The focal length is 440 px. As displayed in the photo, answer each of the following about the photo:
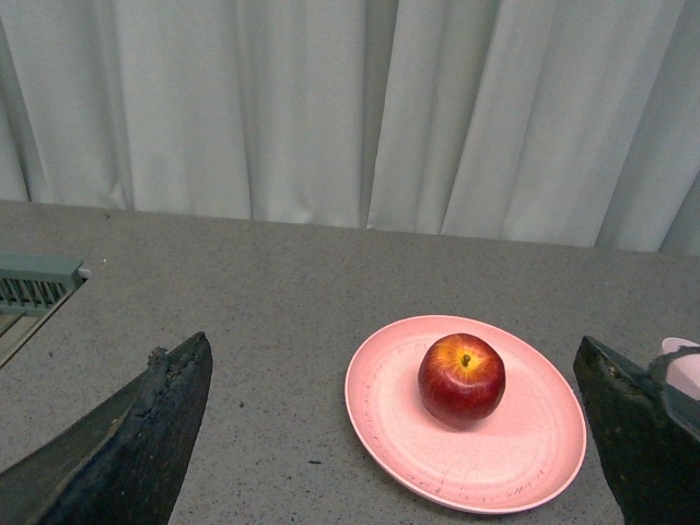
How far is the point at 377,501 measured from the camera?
1.162 feet

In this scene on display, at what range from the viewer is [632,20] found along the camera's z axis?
0.56 m

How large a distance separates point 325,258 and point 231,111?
26.5 cm

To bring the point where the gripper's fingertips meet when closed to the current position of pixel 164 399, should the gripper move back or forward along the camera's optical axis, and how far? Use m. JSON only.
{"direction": "back", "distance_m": 0.025}

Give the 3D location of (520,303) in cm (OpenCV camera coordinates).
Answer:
(23.6, 4.7, 60.2)

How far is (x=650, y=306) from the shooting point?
619mm

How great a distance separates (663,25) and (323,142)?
47.6 centimetres

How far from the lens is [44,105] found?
66.5 centimetres

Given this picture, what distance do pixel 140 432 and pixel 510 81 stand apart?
0.65m

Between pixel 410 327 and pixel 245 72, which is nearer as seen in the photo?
pixel 410 327

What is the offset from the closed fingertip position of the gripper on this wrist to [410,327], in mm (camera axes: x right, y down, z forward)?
(60, 49, 401)

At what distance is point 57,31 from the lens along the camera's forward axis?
61.0 cm

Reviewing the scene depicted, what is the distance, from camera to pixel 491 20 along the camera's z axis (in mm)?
571

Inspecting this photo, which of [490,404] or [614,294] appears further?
[614,294]

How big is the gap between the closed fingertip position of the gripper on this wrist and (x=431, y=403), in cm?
31.5

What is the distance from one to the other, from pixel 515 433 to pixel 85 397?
418 mm

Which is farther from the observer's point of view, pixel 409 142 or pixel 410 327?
pixel 409 142

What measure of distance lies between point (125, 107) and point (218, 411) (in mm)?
508

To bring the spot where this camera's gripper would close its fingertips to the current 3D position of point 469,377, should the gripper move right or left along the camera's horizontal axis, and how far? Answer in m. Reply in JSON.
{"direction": "right", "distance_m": 0.095}

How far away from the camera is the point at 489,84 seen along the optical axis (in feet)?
1.95

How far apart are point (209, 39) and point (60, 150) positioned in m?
0.32

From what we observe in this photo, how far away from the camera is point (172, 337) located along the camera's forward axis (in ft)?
1.65

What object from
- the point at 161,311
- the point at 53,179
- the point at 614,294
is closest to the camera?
the point at 161,311

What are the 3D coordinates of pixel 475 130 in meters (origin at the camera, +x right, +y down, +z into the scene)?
(0.182, -0.201, 0.630)

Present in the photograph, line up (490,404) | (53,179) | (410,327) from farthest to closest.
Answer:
1. (53,179)
2. (410,327)
3. (490,404)

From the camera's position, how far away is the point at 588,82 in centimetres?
60.2

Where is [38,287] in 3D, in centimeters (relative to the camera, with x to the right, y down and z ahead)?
(-44.3, 2.5, 61.7)
